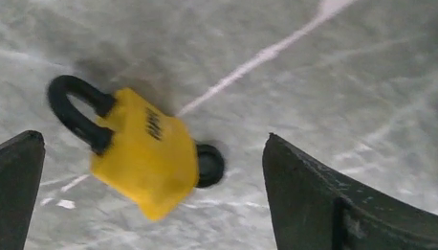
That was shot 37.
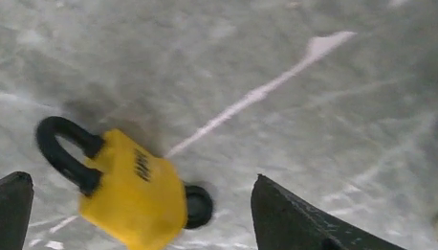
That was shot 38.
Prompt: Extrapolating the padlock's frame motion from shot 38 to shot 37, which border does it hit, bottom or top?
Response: top

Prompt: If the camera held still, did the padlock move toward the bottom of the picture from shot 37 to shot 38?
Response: yes

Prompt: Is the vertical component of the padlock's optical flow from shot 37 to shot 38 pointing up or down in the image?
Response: down

